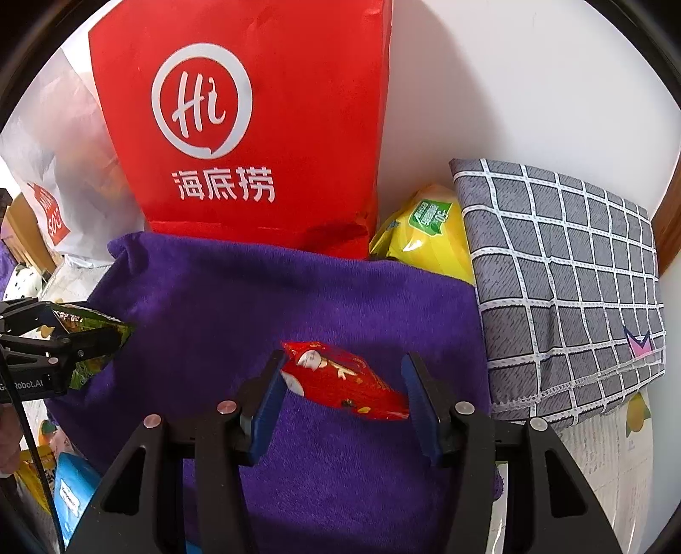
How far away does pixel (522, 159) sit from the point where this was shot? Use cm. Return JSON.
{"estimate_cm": 20.5}
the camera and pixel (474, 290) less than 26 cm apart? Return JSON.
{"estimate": true}
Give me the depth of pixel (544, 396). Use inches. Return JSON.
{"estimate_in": 4.9}
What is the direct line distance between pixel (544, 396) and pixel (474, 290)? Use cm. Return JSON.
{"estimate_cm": 9.3}
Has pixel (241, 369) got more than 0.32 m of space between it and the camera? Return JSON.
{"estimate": false}
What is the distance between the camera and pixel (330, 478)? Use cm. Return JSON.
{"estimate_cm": 12.7}
